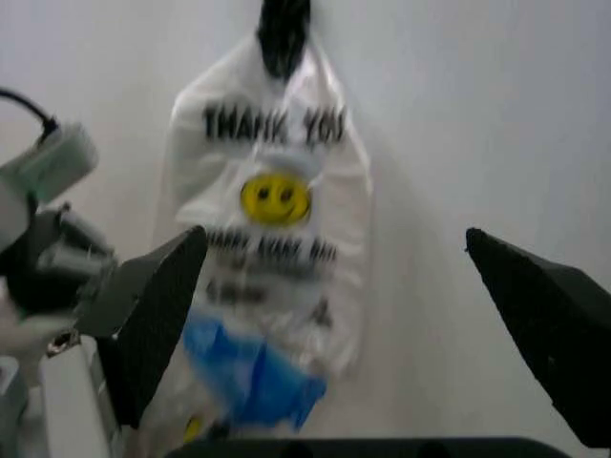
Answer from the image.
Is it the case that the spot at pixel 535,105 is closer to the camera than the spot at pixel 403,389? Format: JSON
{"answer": true}
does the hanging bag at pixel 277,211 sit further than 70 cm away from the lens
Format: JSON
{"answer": false}
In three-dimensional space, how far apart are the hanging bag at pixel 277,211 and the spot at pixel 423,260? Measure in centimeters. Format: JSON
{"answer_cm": 22.9}
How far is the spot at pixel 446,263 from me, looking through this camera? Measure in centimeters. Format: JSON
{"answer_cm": 46.0}
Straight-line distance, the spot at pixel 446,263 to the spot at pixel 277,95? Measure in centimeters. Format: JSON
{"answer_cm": 32.0}
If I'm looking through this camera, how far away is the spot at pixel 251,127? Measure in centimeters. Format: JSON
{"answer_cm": 49.0}
